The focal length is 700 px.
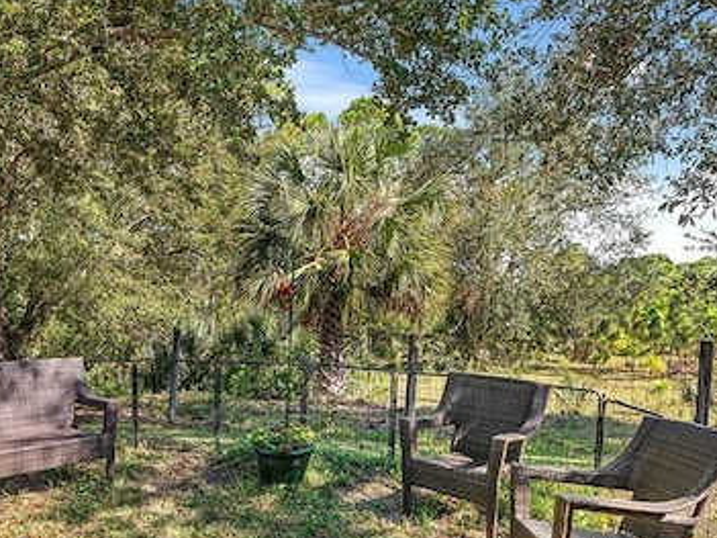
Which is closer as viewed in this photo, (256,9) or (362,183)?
(256,9)

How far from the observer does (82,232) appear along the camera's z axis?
8618 millimetres

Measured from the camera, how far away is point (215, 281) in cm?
1054

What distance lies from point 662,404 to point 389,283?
199 inches

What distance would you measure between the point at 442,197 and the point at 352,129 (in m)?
1.43

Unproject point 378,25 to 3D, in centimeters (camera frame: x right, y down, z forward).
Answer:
(11, -171, 523)

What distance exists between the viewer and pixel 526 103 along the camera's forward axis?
483cm

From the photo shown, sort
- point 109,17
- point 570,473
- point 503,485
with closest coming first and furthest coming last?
point 570,473 < point 503,485 < point 109,17

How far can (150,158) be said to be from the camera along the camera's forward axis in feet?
21.9

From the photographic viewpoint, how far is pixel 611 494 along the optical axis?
5665 mm

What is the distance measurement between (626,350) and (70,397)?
675 inches

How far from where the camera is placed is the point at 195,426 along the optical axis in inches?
290

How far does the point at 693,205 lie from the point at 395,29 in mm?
2360

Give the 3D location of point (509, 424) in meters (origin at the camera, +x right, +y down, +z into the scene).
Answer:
(0.94, 1.00, 4.62)

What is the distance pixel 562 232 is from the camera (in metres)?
16.9

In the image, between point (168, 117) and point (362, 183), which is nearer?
point (168, 117)

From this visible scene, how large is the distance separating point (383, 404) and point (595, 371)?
10.0 meters

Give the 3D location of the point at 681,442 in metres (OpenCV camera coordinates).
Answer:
(1.36, 0.76, 3.22)

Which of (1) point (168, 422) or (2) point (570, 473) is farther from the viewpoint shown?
(1) point (168, 422)

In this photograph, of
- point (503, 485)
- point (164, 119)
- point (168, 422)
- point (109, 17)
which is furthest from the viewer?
point (168, 422)

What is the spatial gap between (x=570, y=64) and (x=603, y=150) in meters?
0.70

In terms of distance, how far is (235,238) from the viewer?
8.79 m

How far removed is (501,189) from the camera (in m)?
15.3
